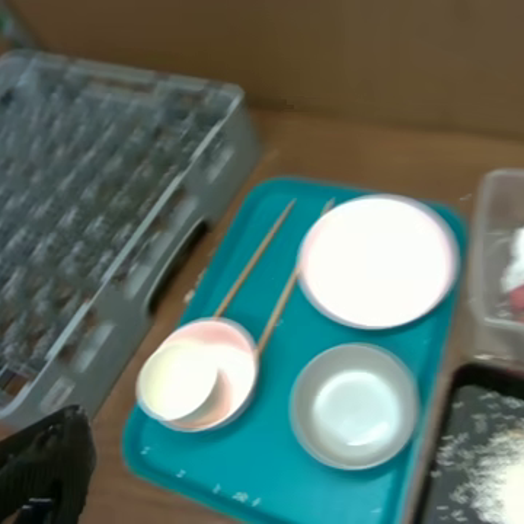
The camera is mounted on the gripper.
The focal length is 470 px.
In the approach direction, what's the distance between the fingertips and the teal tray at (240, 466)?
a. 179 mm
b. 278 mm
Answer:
b.
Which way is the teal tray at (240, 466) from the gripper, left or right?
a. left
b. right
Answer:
a.
